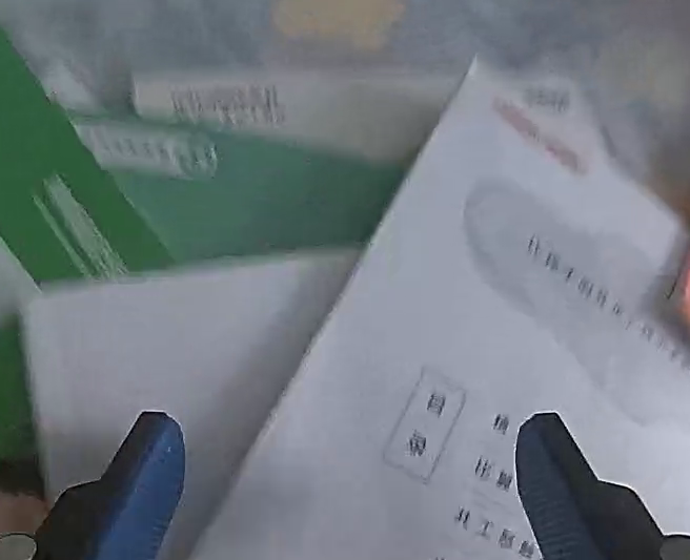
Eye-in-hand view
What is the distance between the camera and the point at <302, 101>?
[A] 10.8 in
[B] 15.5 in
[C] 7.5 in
[C]
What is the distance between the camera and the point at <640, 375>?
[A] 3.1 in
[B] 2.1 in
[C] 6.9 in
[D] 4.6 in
[C]
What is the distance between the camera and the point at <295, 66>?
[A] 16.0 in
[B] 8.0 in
[B]
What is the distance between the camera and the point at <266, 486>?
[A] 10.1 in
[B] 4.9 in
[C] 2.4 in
[B]
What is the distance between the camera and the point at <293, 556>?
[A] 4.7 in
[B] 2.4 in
[A]
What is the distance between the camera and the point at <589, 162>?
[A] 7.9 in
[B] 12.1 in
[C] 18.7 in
[A]
